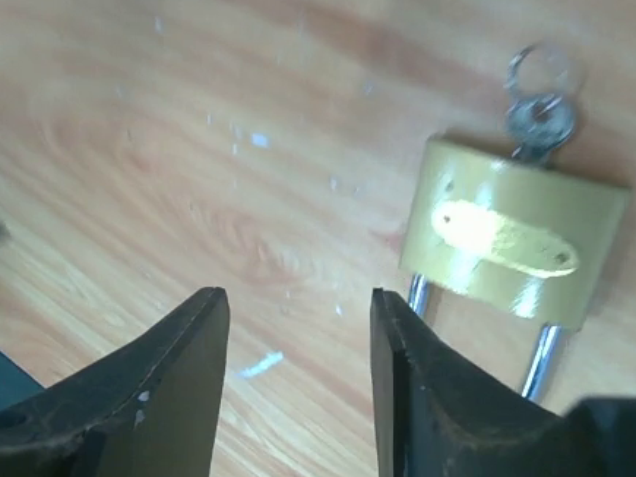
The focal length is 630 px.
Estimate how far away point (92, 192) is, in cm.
32.2
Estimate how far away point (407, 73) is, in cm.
22.9
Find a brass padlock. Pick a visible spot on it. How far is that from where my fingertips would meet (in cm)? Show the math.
Where the fingertips would meet: at (290, 305), depth ≈ 14.9 cm
Brass padlock: at (513, 224), depth ≈ 20.2 cm
Forward = object depth - fingertip depth = 20.2 - 14.9 = 5.3 cm
Right of the fingertips ≈ 7.0 cm
Down from the fingertips ≈ -1.9 cm
Distance = √(forward² + right² + down²) = √(5.3² + 7.0² + (-1.9)²) = 9.0 cm
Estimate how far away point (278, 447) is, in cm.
30.4
